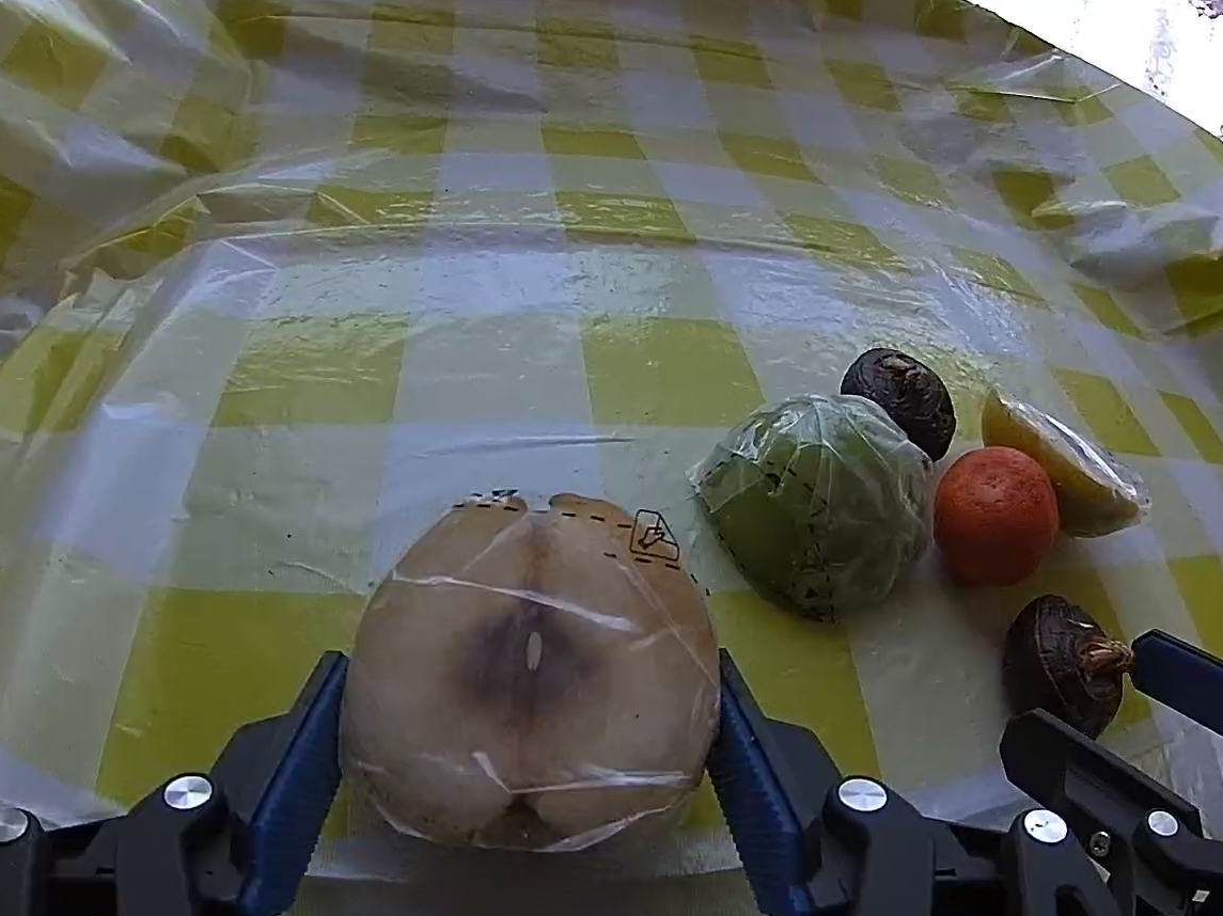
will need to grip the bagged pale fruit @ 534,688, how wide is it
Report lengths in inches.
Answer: 2.3 inches
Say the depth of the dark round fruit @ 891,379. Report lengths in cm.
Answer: 17.5 centimeters
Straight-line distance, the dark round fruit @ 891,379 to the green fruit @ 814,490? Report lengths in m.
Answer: 0.068 meters
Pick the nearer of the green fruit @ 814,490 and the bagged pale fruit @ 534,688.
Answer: the bagged pale fruit
